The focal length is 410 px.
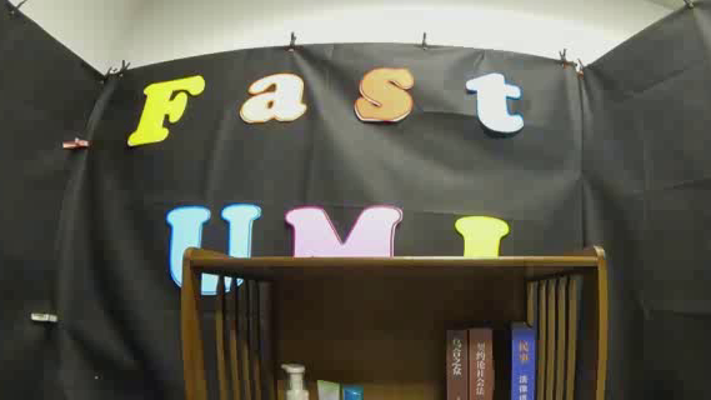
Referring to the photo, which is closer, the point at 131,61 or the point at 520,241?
the point at 520,241

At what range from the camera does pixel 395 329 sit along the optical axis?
0.769m

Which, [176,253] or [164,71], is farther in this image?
[164,71]

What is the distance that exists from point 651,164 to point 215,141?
1.356 meters

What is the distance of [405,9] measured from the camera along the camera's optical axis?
5.261 ft

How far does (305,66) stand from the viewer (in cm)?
144.9

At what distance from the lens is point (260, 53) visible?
1.506m

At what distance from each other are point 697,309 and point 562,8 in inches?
65.34

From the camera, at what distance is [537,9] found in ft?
5.218

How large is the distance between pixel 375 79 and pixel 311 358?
1071 mm

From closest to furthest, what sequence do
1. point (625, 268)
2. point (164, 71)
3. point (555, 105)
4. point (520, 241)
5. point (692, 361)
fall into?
point (692, 361)
point (625, 268)
point (520, 241)
point (555, 105)
point (164, 71)

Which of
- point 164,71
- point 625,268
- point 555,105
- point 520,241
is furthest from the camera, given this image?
point 164,71

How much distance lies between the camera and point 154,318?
1129 millimetres

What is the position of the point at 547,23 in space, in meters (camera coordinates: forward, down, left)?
(1.554, -0.977, -0.787)

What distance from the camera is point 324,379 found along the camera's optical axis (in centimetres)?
75.2

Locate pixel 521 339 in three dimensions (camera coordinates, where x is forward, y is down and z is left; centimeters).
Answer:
(56.5, 24.5, -25.8)

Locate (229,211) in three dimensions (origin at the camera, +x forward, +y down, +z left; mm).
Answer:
(1238, 27, 393)

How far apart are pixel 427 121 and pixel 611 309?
2.866ft

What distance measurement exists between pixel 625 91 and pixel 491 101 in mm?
465

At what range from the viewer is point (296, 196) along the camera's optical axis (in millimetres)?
1242

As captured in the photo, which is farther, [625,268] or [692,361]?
[625,268]

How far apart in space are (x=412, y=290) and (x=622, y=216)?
2.315ft

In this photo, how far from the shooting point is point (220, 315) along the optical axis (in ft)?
1.905
